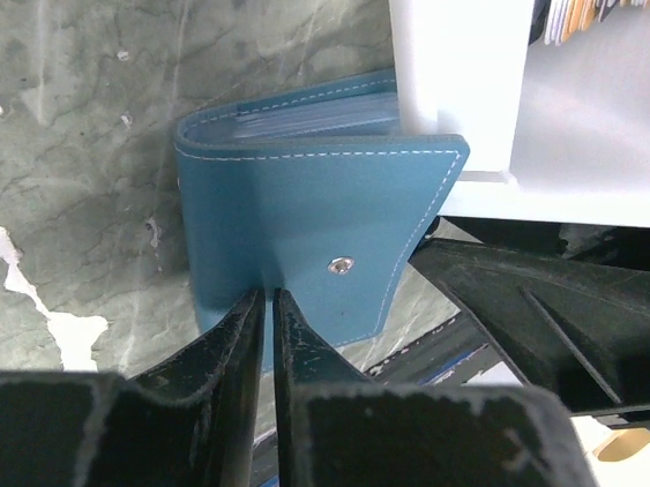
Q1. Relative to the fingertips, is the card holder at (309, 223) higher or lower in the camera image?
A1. higher

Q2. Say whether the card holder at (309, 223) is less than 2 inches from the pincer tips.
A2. yes

